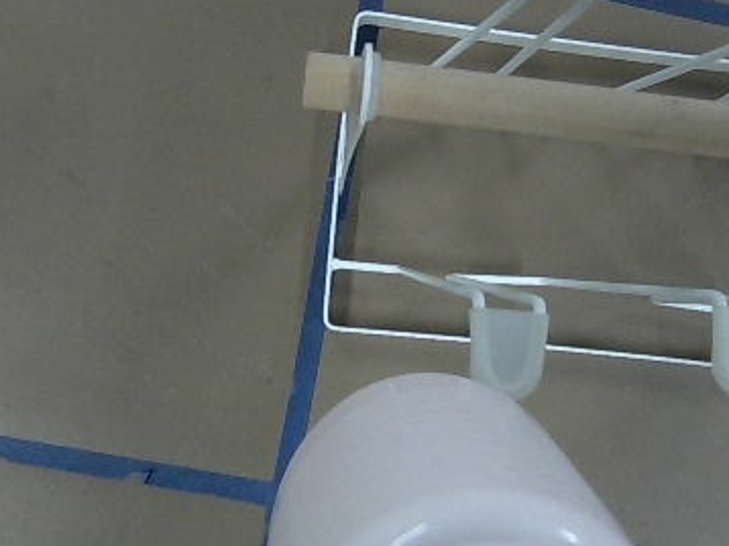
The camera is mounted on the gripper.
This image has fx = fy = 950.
Question: From where this photo was taken, how far away is the spot at (709, 200)?
A. 40.1 centimeters
B. 24.7 centimeters
Answer: A

Question: closest to cam between the spot at (391, 406) and the spot at (375, 245)?
A. the spot at (391, 406)
B. the spot at (375, 245)
Answer: A

Question: So how far away from us is the spot at (27, 53) in this picture?
A. 83.9 centimeters
B. 39.3 centimeters
Answer: B

Question: I'm checking: the spot at (679, 255) further than 50 centimeters from the camera?
A. No
B. Yes
Answer: A

Question: Now find how far the spot at (709, 200) is from the spot at (375, 245).
A. 10.3 centimeters
B. 14.4 centimeters
C. 7.3 centimeters
D. 20.2 centimeters
Answer: B

